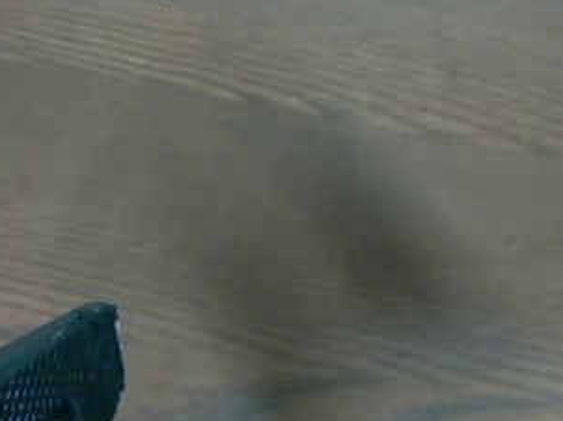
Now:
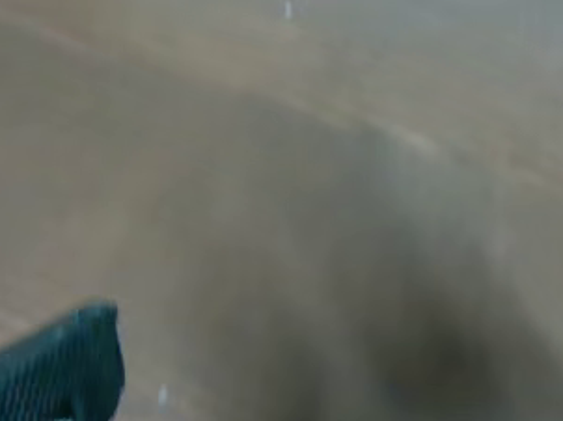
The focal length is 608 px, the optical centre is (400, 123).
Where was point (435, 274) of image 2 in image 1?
[314, 210]
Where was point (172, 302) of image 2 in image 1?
[112, 260]
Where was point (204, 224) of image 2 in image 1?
[127, 196]
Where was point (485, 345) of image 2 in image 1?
[355, 256]
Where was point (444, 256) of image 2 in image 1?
[321, 194]
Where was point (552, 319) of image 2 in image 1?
[404, 230]
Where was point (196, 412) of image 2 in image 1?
[145, 334]
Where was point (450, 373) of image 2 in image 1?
[329, 280]
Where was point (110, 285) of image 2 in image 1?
[60, 254]
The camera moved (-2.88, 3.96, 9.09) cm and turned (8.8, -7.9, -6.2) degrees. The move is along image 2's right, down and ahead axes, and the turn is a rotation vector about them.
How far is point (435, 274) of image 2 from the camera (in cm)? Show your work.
Same point in image 1: (314, 210)
Lens distortion: small
Without the rotation = (314, 210) rotated by (-8.8, 7.9, 6.2) degrees = (383, 301)
Shift in x = 383 - 435 = -52 px
Pixels from centre = 383 - 400 = -17 px
Depth = (focal length × move right - pixels from centre × move ahead) / shift = (608 × (-2.88) - (-17) × 9.09) / (-52) = (-1751.04 - (-154.53)) / (-52) = -1596.51 / (-52) = 30.7 cm
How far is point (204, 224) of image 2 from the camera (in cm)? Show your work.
Same point in image 1: (127, 196)
Lens distortion: small
Without the rotation = (127, 196) rotated by (-8.8, 7.9, 6.2) degrees = (206, 262)
Shift in y = 262 - 224 = 38 px
Pixels from centre = 262 - 123 = 139 px
Depth = (focal length × move down - pixels from centre × move ahead) / shift = (608 × 3.96 - 139 × 9.09) / 38 = (2407.68 - 1263.51) / 38 = 1144.17 / 38 = 30.1 cm
